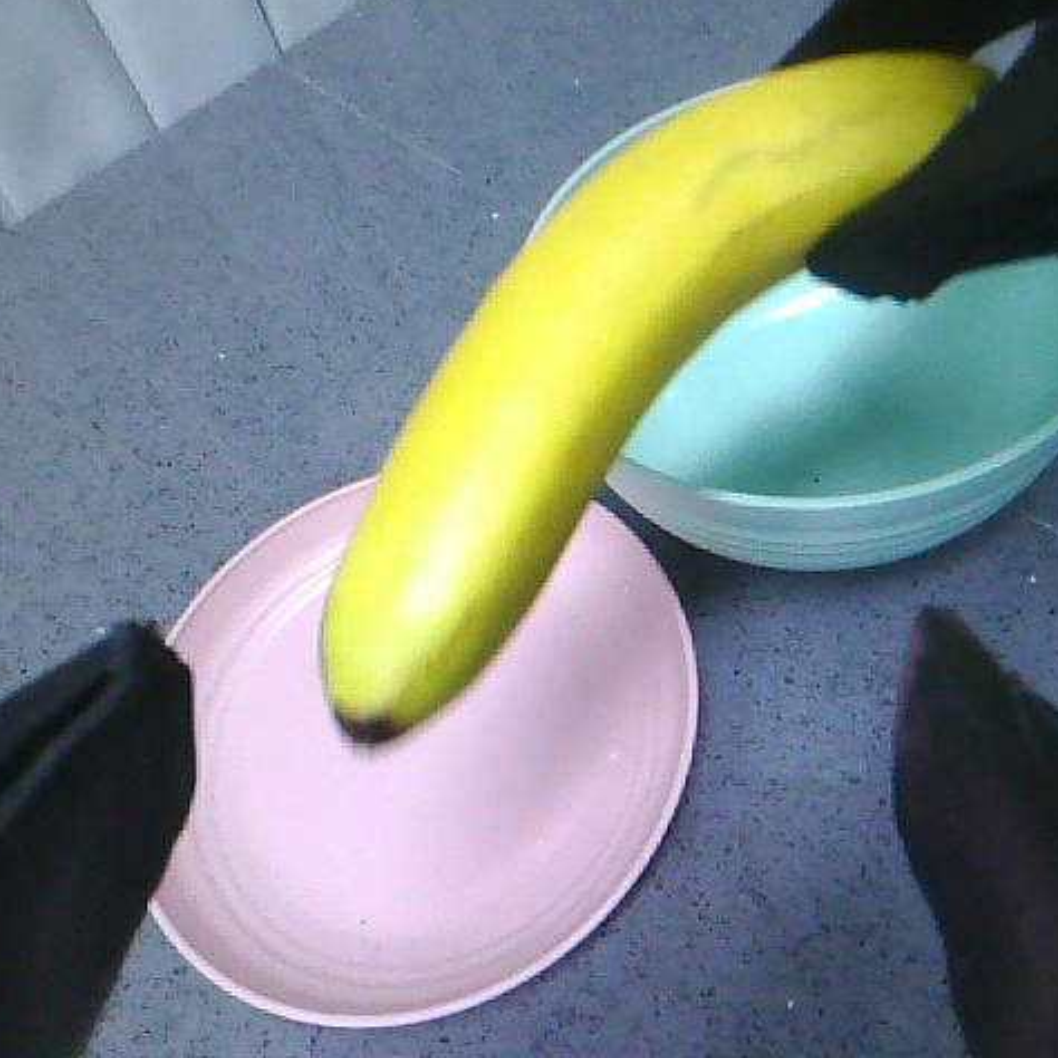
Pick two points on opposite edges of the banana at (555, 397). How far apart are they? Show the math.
True size ≈ 15.0 cm
Edges: (324, 664), (850, 57)
Size in pixels = sqrt((850 - 324)^2 + (664 - 57)^2) = 803 px
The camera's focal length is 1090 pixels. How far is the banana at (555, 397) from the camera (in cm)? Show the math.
Distance = focal length * true size / size in pixels = 1090 * 15.0 / 803 = 20.4 cm
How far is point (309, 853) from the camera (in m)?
0.365
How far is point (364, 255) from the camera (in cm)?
55.8
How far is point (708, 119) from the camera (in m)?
0.209
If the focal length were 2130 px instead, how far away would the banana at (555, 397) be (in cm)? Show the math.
Distance = focal length * true size / size in pixels = 2130 * 15.0 / 803 = 39.8 cm
